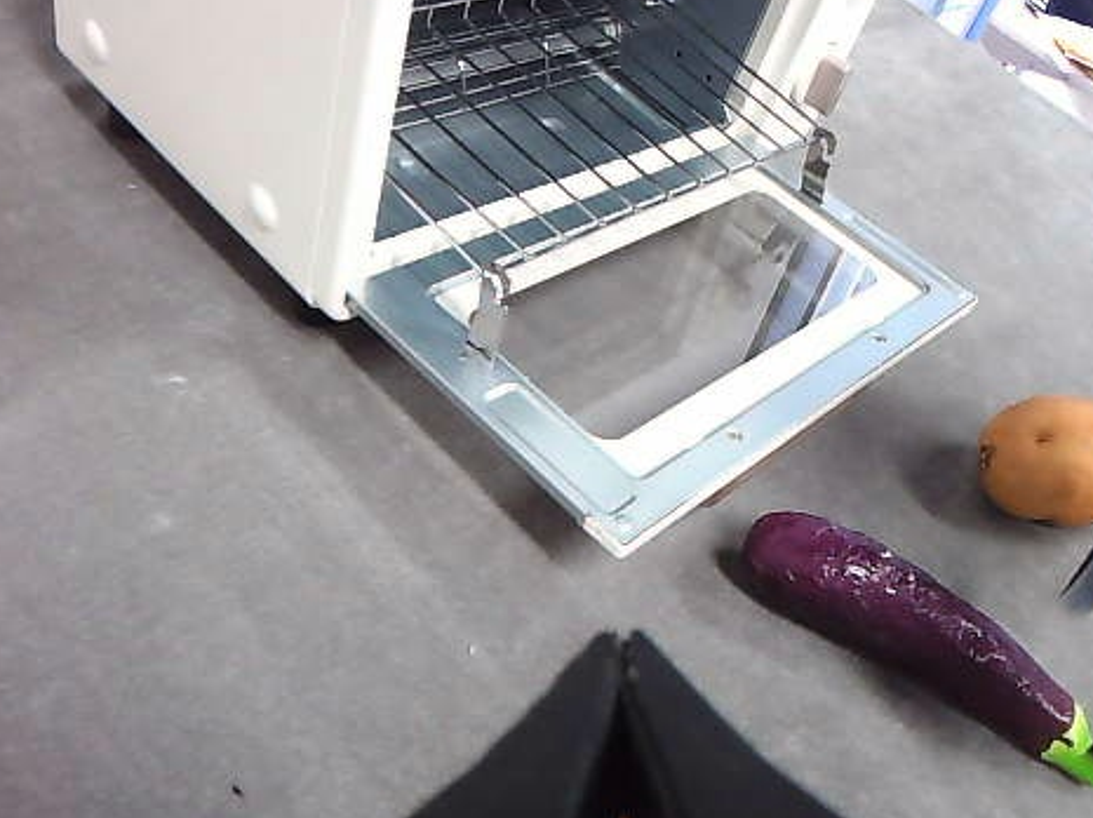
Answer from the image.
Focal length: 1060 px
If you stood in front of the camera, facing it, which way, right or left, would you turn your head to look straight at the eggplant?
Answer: left
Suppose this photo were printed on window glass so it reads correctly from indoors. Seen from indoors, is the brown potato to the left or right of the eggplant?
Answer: right
